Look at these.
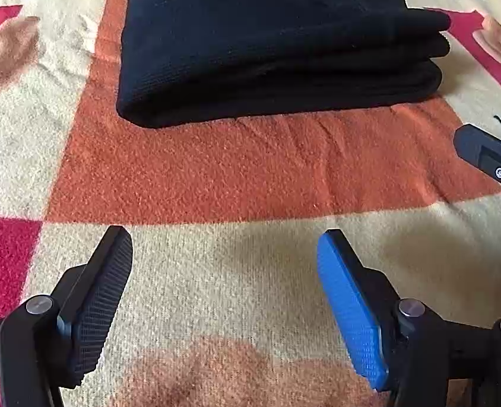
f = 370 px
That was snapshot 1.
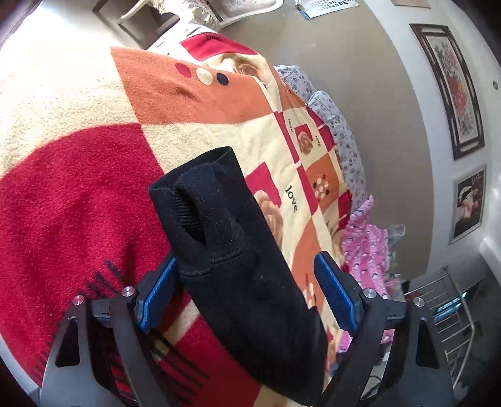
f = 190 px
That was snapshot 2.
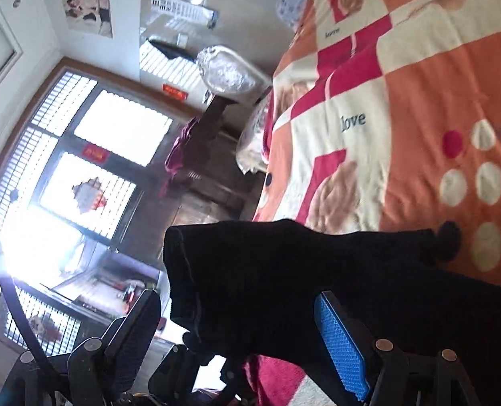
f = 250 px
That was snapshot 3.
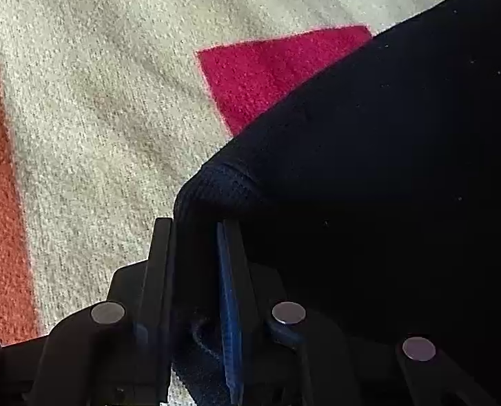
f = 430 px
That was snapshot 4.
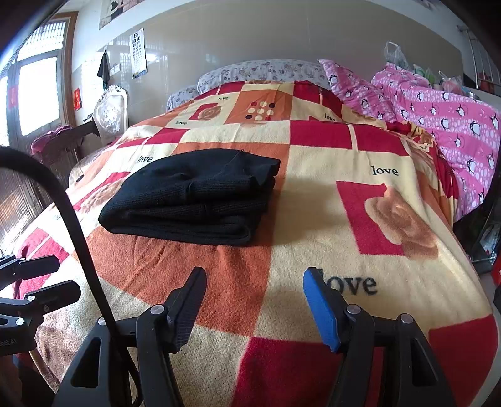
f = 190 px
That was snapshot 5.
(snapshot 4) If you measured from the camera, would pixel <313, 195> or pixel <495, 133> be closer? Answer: Pixel <313, 195>.
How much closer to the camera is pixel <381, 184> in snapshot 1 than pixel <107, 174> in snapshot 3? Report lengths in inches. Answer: 82.9 inches.
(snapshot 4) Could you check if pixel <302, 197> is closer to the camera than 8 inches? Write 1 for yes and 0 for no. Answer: 1
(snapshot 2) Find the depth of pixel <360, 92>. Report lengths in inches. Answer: ~42.5 inches.
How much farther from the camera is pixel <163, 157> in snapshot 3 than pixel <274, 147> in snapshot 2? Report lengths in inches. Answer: 84.0 inches.
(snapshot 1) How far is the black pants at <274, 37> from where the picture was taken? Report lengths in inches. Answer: ~6.6 inches.
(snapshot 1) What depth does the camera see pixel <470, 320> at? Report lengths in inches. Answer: ~5.7 inches.
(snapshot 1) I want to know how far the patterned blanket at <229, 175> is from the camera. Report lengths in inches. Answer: ~7.0 inches.
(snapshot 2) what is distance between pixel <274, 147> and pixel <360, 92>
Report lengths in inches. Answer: ~50.1 inches.
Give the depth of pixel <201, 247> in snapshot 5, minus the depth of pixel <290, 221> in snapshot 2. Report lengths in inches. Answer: -8.0 inches.
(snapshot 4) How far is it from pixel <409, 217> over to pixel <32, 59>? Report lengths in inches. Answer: ~6.1 inches.
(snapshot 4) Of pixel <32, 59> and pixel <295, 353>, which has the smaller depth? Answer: Pixel <295, 353>.
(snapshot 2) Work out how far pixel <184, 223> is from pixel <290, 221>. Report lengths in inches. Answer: ~11.9 inches.
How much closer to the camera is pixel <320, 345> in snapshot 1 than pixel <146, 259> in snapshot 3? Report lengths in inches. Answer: 88.9 inches.
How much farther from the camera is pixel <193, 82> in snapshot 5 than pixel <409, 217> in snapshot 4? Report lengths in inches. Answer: 40.0 inches.
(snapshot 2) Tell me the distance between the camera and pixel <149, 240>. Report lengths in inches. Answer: ~4.1 inches.
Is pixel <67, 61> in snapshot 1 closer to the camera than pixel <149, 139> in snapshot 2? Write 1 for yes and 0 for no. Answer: 0
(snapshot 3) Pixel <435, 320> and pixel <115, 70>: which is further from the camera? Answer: Pixel <115, 70>.
